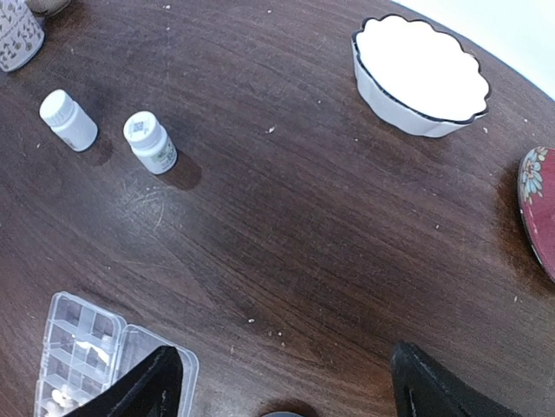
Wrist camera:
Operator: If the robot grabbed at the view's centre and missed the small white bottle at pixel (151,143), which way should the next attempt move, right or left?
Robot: Left.
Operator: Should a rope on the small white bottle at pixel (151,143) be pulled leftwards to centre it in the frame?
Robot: No.
